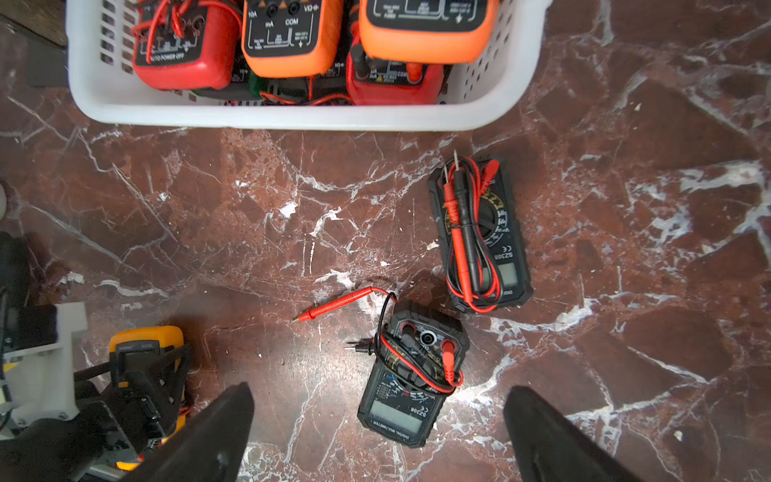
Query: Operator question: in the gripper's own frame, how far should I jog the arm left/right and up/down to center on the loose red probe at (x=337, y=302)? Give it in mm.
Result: 41 millimetres to the left; 84 millimetres down
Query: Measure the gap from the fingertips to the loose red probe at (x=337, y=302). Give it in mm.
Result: About 181 millimetres
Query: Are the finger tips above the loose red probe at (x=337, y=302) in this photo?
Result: No
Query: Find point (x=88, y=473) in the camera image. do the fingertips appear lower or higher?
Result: Higher
